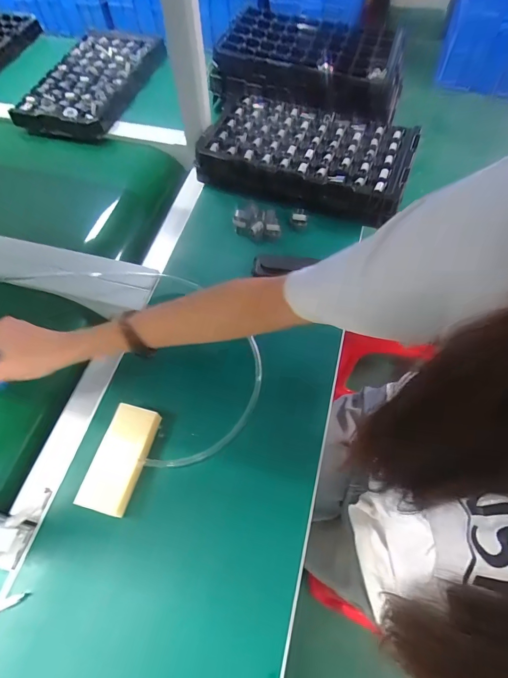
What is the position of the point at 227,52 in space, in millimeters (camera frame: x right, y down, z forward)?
(-52, -574, 751)

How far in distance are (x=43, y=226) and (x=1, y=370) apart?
2.430ft

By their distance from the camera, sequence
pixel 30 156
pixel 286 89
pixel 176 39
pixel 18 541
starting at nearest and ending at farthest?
pixel 18 541
pixel 176 39
pixel 286 89
pixel 30 156

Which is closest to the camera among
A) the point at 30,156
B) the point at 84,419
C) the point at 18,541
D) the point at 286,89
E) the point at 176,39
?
the point at 18,541

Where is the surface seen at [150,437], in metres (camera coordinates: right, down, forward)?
(-0.127, 0.120, 0.457)

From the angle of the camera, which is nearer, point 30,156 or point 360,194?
point 360,194

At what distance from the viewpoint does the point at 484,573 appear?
283 millimetres

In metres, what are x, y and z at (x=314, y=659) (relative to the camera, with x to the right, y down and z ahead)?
(0.156, 0.828, 0.968)

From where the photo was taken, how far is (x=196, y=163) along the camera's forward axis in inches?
26.55

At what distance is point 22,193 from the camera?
90.9 cm

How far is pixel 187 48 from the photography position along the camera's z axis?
0.604 m

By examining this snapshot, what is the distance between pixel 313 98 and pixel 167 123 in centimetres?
37.0

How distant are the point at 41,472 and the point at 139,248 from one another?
69.7 cm

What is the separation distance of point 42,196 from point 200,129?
0.472 m

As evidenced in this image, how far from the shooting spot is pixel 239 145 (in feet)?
2.212

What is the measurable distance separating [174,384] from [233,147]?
1.433 feet

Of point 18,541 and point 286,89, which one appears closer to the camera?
point 18,541

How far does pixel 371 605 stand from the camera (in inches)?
19.74

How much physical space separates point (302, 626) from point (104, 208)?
1.207 meters

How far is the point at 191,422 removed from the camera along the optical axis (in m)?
0.482

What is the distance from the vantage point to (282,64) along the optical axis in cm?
75.9

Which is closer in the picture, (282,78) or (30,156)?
(282,78)

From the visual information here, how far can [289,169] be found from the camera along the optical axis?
631 mm
